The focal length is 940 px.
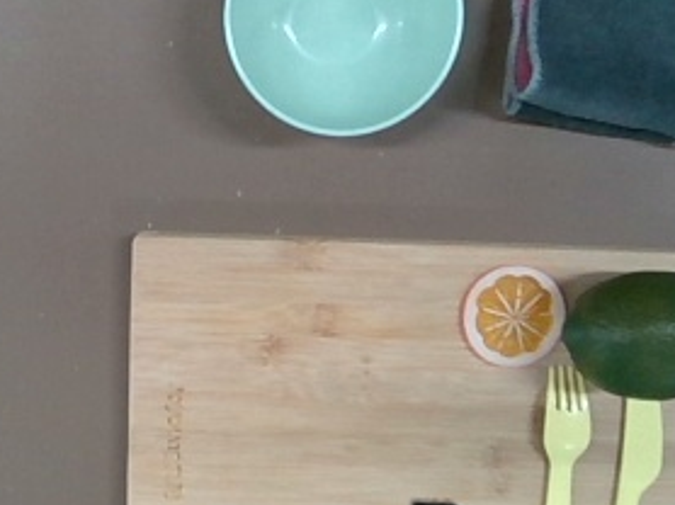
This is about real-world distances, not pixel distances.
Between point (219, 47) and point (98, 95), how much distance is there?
74 millimetres

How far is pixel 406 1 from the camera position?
1.629 feet

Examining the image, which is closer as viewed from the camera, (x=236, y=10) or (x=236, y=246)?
(x=236, y=10)

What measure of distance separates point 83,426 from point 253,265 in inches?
5.59

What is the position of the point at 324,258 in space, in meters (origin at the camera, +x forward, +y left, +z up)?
(0.533, 0.009, -0.003)

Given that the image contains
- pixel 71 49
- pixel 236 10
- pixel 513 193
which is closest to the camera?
pixel 236 10

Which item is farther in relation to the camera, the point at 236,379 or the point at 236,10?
the point at 236,379

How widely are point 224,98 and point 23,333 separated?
18.1 cm

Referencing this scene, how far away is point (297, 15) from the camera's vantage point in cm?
50.3

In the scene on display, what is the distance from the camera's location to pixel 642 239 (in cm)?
56.3

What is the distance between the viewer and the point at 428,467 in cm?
56.2

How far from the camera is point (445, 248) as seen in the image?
539 mm

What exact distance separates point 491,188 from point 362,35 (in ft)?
0.378

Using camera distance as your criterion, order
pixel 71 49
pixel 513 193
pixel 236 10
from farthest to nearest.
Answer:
pixel 513 193, pixel 71 49, pixel 236 10

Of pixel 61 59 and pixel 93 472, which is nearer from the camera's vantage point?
pixel 61 59

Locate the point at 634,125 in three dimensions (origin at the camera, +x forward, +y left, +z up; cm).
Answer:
(52.2, -15.6, 6.9)

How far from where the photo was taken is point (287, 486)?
555 mm

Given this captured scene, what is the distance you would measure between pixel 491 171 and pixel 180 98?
0.180 metres

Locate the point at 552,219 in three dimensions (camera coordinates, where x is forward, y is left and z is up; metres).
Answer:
(0.555, -0.120, 0.020)

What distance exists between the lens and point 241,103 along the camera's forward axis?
0.525m

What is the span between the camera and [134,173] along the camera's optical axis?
1.725ft

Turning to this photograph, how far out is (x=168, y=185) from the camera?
0.529m

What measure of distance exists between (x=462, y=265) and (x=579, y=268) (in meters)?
0.065
